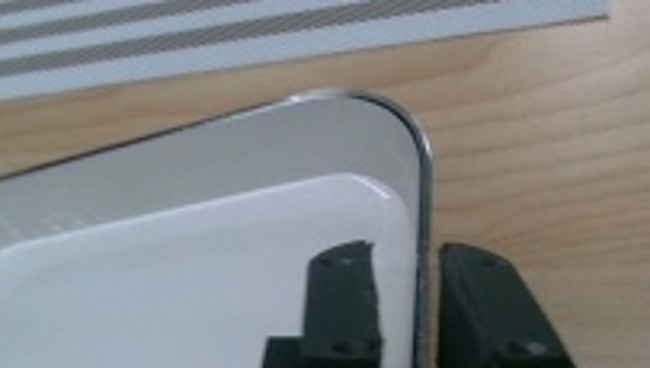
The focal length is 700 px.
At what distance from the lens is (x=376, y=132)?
0.554ft

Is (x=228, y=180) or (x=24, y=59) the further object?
(x=24, y=59)

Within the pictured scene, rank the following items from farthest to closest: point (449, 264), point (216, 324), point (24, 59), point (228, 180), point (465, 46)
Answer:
point (24, 59)
point (465, 46)
point (228, 180)
point (216, 324)
point (449, 264)

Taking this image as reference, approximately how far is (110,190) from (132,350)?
49 millimetres

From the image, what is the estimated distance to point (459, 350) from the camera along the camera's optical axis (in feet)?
0.274

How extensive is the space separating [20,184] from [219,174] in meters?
0.059

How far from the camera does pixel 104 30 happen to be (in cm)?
28.5

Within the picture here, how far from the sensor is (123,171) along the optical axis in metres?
0.194

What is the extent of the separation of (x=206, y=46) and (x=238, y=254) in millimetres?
105

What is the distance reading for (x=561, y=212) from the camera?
0.539 feet

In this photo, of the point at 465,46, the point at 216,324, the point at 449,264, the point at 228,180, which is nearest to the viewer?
the point at 449,264

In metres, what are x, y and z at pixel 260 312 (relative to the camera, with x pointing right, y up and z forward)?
(-0.015, -0.031, 0.165)

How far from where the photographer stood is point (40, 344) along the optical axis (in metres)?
0.182

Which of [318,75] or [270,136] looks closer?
[270,136]

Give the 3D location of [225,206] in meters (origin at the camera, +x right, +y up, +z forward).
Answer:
(-0.027, -0.006, 0.190)

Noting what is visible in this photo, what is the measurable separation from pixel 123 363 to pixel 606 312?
0.113m

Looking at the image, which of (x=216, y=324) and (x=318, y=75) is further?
(x=318, y=75)

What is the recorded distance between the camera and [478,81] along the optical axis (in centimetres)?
20.3

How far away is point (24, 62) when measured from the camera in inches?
11.29

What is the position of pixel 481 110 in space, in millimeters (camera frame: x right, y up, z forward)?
(44, 20, 195)

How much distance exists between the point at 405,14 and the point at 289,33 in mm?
40

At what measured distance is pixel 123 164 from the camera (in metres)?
0.193

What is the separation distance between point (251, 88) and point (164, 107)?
0.031 meters
